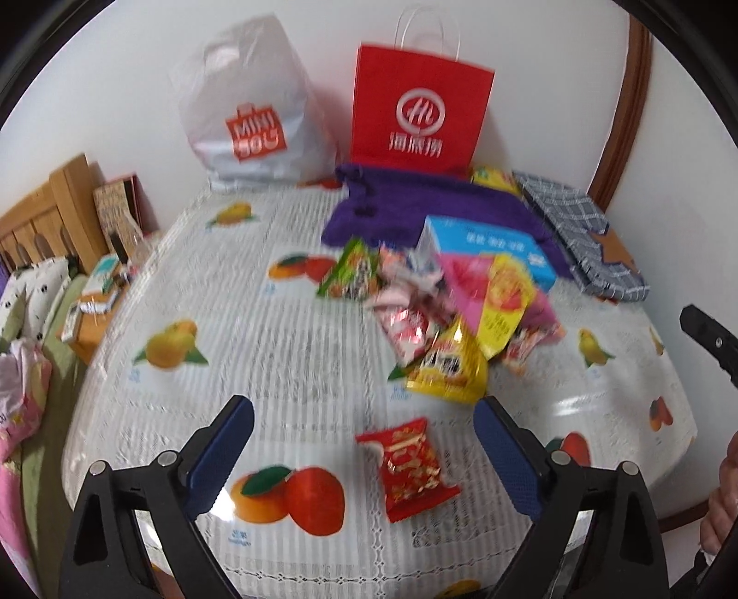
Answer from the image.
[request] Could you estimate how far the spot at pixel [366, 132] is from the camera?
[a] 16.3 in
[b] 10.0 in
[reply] [a]
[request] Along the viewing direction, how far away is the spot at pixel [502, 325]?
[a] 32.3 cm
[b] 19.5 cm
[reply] [b]
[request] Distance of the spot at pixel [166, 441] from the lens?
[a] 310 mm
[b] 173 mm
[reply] [b]
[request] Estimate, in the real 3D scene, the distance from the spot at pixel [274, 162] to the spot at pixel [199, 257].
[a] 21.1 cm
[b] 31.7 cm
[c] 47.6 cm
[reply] [a]
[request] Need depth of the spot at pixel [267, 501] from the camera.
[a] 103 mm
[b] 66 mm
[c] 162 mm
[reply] [c]
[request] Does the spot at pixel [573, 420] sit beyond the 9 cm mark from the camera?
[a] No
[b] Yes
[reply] [b]
